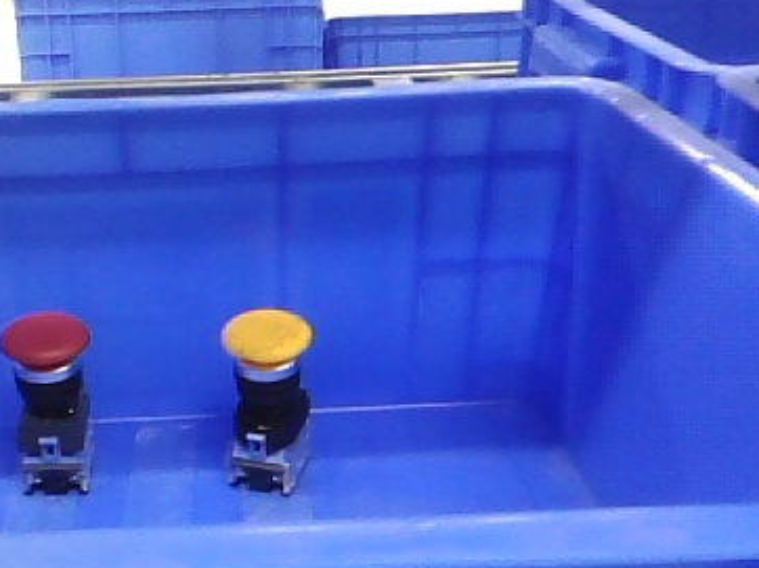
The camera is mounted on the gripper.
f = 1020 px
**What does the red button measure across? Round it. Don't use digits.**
four centimetres

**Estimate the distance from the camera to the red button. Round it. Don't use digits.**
forty-two centimetres

